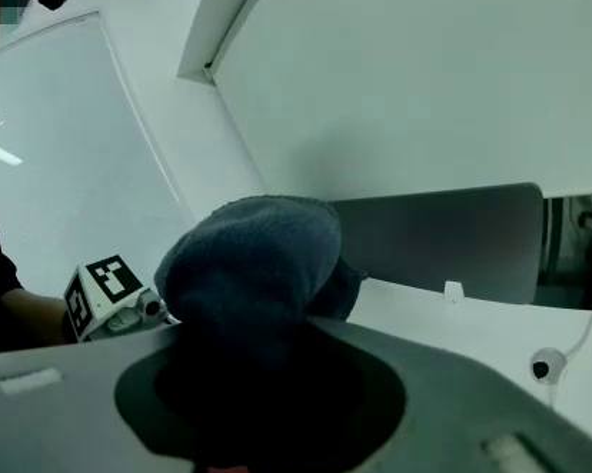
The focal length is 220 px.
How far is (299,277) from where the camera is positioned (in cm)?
9.9

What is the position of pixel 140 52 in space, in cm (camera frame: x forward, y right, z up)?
(64.5, -73.0, 87.1)

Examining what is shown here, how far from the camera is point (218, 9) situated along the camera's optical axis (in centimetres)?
46.2

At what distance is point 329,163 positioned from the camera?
68.4 cm

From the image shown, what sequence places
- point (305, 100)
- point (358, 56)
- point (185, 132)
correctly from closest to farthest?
point (358, 56)
point (305, 100)
point (185, 132)

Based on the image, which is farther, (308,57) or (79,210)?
(79,210)

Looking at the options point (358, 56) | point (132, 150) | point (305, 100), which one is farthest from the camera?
point (132, 150)

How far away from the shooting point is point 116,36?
55.5 cm

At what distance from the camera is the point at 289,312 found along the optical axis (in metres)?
0.095

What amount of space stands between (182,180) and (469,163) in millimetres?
1009

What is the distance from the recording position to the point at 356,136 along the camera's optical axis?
0.557 metres

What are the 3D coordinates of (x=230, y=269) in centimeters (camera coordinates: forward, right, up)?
(9.2, -2.8, -1.5)

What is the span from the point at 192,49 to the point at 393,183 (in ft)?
3.027

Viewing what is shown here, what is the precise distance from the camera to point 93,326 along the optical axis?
6.09 inches

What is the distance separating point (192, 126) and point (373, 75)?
0.810 m

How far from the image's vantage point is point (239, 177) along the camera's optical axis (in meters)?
0.990

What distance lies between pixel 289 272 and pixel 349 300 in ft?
0.186

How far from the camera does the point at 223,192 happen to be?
0.959 meters

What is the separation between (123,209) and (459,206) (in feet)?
3.546

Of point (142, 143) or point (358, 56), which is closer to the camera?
point (358, 56)

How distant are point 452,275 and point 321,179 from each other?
51.2 cm

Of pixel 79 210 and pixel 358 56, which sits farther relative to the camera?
pixel 79 210

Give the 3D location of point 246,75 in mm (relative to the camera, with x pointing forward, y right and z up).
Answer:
(675, -179, 619)
